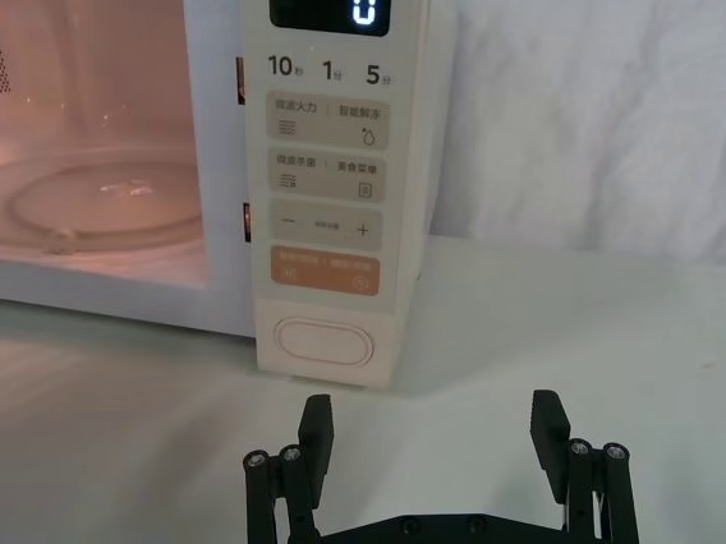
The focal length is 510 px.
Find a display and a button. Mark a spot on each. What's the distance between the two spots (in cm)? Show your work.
Display: at (320, 0), depth ≈ 21.0 cm
Button: at (304, 339), depth ≈ 28.4 cm
Offset in the image plane ≈ 15.8 cm
Depth offset = 28.4 - 21.0 = 7.4 cm
Distance = √(offset in the image plane² + depth offset²) = √(15.8² + 7.4²) = 17.4 cm
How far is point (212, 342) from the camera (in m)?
0.336
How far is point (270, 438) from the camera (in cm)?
27.1
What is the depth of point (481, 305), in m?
0.410
